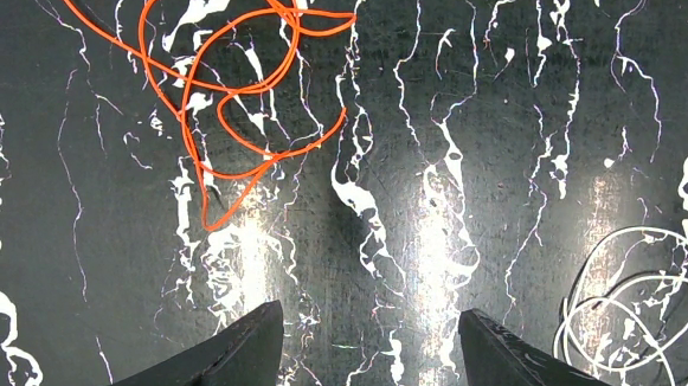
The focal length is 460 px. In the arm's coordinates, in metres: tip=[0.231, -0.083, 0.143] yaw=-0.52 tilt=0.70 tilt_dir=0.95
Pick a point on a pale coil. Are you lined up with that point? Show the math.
Pale coil: pixel (645, 314)
Spot straight below the gripper: (356, 253)
Gap right in the image ≈ 0.194 m
Gap up in the image ≈ -0.040 m
Image right, in the arm's axes = (cos(yaw), sin(yaw)) = (cos(-0.52), sin(-0.52)) = (0.868, -0.497)
Image up, in the arm's axes = (-sin(yaw), cos(yaw)) = (0.497, 0.868)
Move = gap right * image right + gap up * image up = 0.194 * (0.868, -0.497) + (-0.040) * (0.497, 0.868) = (0.149, -0.131) m
Goal = tip + move = (0.231, -0.083) + (0.149, -0.131) = (0.380, -0.214) m
Length of the move = sqrt(0.149^2 + (-0.131)^2) = 0.198 m
Lined up (within 0.02 m)? 0.198 >= 0.02, so no
